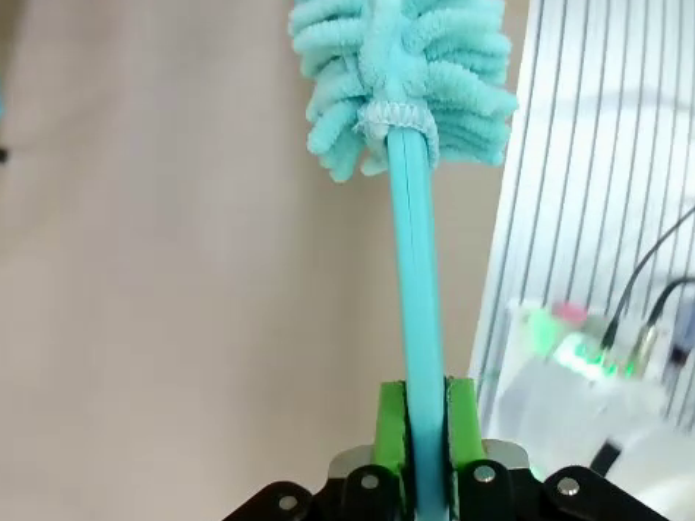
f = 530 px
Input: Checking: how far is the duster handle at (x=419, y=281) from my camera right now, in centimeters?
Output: 12.3 cm.
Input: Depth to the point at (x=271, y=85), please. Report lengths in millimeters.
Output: 373 mm.
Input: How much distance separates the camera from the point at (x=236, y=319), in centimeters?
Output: 39.1 cm.
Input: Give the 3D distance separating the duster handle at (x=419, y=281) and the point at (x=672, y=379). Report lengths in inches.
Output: 25.4 in.
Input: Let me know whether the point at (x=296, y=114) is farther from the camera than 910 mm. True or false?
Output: False.
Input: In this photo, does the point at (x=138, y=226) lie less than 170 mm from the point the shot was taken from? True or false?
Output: False.
